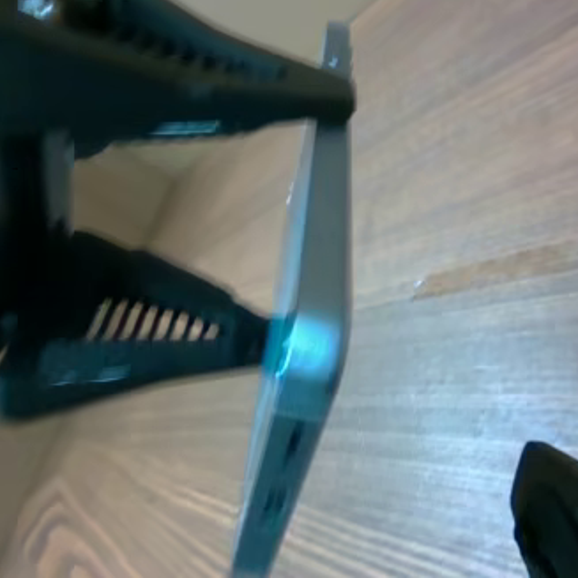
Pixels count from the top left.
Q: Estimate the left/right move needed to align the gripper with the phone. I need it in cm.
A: 0.9 right
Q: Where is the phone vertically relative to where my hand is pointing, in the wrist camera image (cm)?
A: 3.0 up
